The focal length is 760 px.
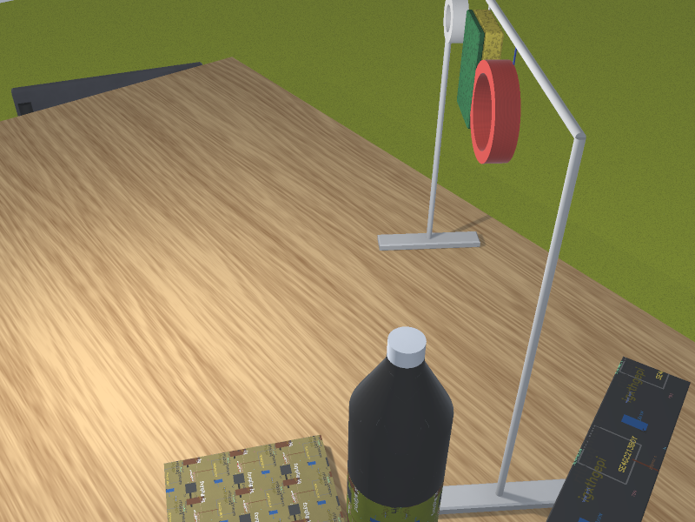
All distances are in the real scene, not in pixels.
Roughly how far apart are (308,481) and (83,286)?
49.1 cm

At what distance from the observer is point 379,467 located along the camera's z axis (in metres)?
0.621

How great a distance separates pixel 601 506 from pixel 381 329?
0.586m

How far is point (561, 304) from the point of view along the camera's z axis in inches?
43.18

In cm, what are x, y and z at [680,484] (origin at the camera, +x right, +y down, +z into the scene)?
(37.7, 25.2, 85.5)

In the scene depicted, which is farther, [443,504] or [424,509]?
[443,504]

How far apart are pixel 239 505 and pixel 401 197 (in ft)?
2.176

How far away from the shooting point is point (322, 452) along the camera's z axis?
0.859m

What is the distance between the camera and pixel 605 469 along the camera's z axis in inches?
19.70

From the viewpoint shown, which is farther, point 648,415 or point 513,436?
point 513,436

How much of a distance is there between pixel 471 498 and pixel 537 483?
78 millimetres

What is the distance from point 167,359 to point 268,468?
239mm

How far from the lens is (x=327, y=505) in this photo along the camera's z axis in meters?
0.806

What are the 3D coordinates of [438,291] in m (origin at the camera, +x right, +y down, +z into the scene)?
(0.134, 0.044, 1.116)

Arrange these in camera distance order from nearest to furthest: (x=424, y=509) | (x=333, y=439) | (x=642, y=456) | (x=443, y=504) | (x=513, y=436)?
(x=642, y=456)
(x=424, y=509)
(x=513, y=436)
(x=443, y=504)
(x=333, y=439)

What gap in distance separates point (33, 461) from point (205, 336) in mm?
267

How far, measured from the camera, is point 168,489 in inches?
32.22

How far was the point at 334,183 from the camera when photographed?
134.6 cm

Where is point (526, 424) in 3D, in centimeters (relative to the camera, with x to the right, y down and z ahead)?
(21.7, 19.8, 92.1)

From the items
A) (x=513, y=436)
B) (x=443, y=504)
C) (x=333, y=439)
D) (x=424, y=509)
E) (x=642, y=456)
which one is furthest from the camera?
(x=333, y=439)

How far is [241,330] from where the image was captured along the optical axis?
1044mm

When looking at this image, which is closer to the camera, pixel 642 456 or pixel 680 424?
pixel 642 456

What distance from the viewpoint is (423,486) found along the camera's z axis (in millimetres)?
638
